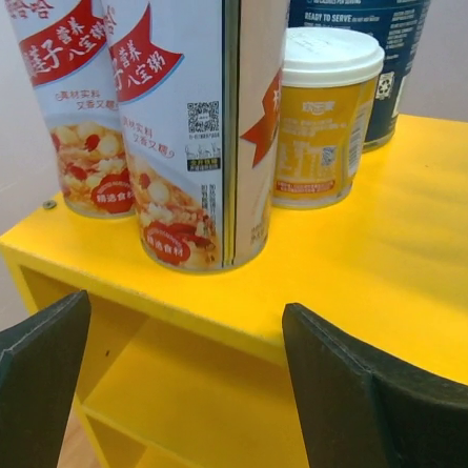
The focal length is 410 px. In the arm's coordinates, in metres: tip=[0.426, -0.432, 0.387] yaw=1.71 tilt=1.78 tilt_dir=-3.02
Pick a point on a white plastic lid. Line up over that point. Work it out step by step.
White plastic lid: at (324, 57)
Where the gripper would land: (188, 337)
Offset right in the image ≈ 0.062 m
Offset up in the image ≈ 0.085 m
Image right, in the arm's axes = (cos(yaw), sin(yaw)) = (cos(1.71), sin(1.71)) = (-0.139, 0.990)
Image up, in the arm's axes = (-sin(yaw), cos(yaw)) = (-0.990, -0.139)
Move = offset right · image right + offset up · image up = 0.062 · (-0.139, 0.990) + 0.085 · (-0.990, -0.139) = (-0.093, 0.050) m
New position = tip + move = (0.426, -0.432) + (-0.093, 0.050) = (0.333, -0.382) m
Distance to move = √((-0.093)² + 0.050²) = 0.106 m
Lined up to begin with (within 0.02 m)? 0.106 ≥ 0.02, so no
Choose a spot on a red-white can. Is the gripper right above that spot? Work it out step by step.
Red-white can: at (60, 34)
Where the gripper would land: (188, 337)
Offset right in the image ≈ -0.045 m
Offset up in the image ≈ 0.074 m
Image right, in the arm's axes = (cos(yaw), sin(yaw)) = (cos(1.71), sin(1.71)) = (-0.139, 0.990)
Image up, in the arm's axes = (-sin(yaw), cos(yaw)) = (-0.990, -0.139)
Move = offset right · image right + offset up · image up = -0.045 · (-0.139, 0.990) + 0.074 · (-0.990, -0.139) = (-0.067, -0.055) m
New position = tip + move = (0.426, -0.432) + (-0.067, -0.055) = (0.359, -0.487) m
Distance to move = √((-0.067)² + (-0.055)²) = 0.087 m
Lined up (within 0.02 m)? 0.087 ≥ 0.02, so no
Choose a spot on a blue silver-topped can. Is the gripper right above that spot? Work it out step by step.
Blue silver-topped can: at (394, 21)
Where the gripper would land: (188, 337)
Offset right in the image ≈ 0.110 m
Offset up in the image ≈ 0.138 m
Image right, in the arm's axes = (cos(yaw), sin(yaw)) = (cos(1.71), sin(1.71)) = (-0.139, 0.990)
Image up, in the arm's axes = (-sin(yaw), cos(yaw)) = (-0.990, -0.139)
Move = offset right · image right + offset up · image up = 0.110 · (-0.139, 0.990) + 0.138 · (-0.990, -0.139) = (-0.152, 0.090) m
New position = tip + move = (0.426, -0.432) + (-0.152, 0.090) = (0.274, -0.342) m
Distance to move = √((-0.152)² + 0.090²) = 0.177 m
Lined up (within 0.02 m)? 0.177 ≥ 0.02, so no
